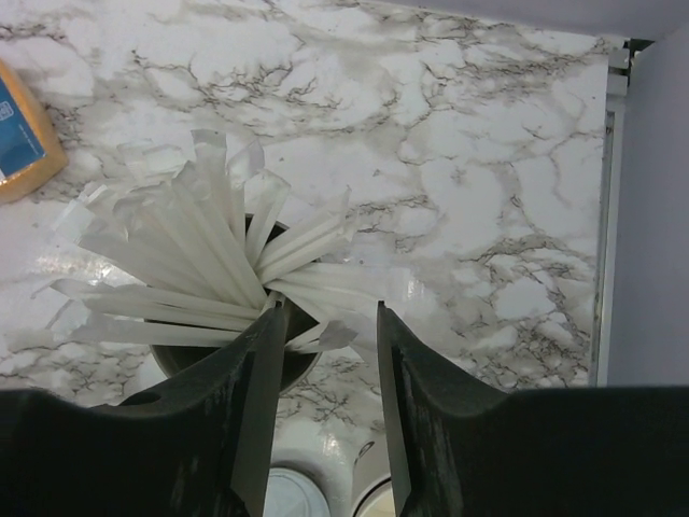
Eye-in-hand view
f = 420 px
> camera distance: the spot at (565, 367) less than the spot at (209, 203)?
(A) No (B) Yes
(A) No
> Say the depth of the spot at (641, 223).
(A) 36.2 in (B) 78.8 in (C) 16.7 in
(C) 16.7 in
> is the spot at (256, 353) nearer to camera compared to the spot at (225, 29)
(A) Yes (B) No
(A) Yes
> Give me the direct distance from the spot at (641, 223) to the spot at (167, 206).
(A) 6.6 in (B) 10.8 in (C) 17.6 in
(C) 17.6 in
> What is the true 3D distance from the spot at (256, 353) to the spot at (225, 29)?
(A) 1.5 in (B) 7.2 in (C) 15.6 in (D) 3.3 in
(C) 15.6 in
> Let me know whether the spot at (0, 250) is farther from the camera than 30 in.
(A) Yes (B) No
(B) No
